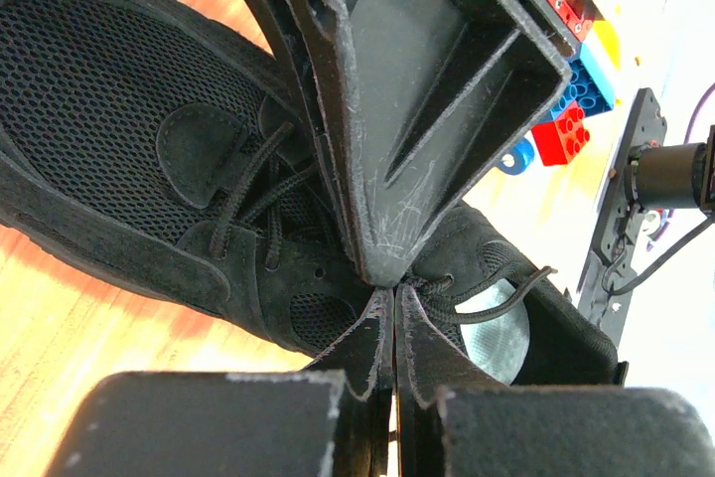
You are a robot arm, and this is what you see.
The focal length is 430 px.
Q: Distance between end-effector fingertips and the black shoe at x=498, y=308?
A: Approximately 1.6 inches
